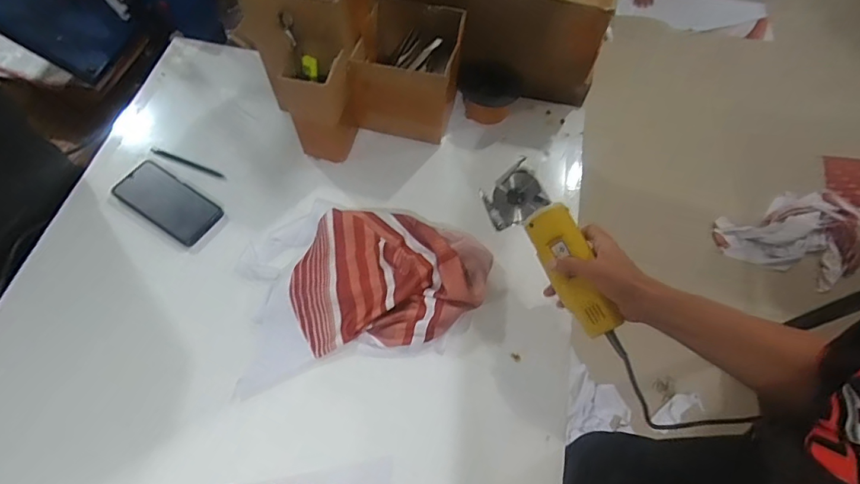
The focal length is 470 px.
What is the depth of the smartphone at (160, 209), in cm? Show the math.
Opposite edges: (128, 174), (208, 231)
Physical size parallel to the image plane ≈ 15.6 cm
Size in pixels = √((208 − 128)² + (231 − 174)²) = 98 px
Distance from the camera = focal length × physical size / size in pixels = 470 × 15.6 / 98 = 74.8 cm
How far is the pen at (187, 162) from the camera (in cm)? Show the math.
Opposite edges: (150, 149), (225, 178)
Physical size parallel to the image plane ≈ 13.6 cm
Size in pixels = √((225 − 150)² + (178 − 149)²) = 80 px
Distance from the camera = focal length × physical size / size in pixels = 470 × 13.6 / 80 = 79.9 cm
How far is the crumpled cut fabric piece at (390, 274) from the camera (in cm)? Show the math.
Opposite edges: (288, 283), (487, 283)
Physical size parallel to the image plane ≈ 29.1 cm
Size in pixels = 487 − 288 = 199 px
Distance from the camera = focal length × physical size / size in pixels = 470 × 29.1 / 199 = 68.7 cm
